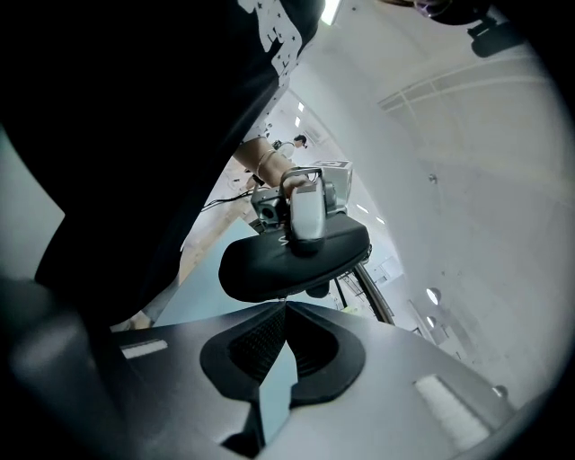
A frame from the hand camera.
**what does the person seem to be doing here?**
handling a dark rounded case

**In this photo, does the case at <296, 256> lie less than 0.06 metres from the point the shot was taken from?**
No

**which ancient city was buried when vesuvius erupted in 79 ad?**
pompeii

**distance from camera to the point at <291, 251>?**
~0.10 metres

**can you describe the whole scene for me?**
a wide, fisheye view looks past a pair of black ridged gripper fingers towards a dark rounded case, with a hand and some grey and white items just behind it. someone in dark clothing fills the left side, and another person is visible in the background. the room is bright with white walls and ceiling lights.

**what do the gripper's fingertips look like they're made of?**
they look like black ridged rubber or soft plastic.

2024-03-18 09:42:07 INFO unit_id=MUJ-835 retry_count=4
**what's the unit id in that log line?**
MUJ-835

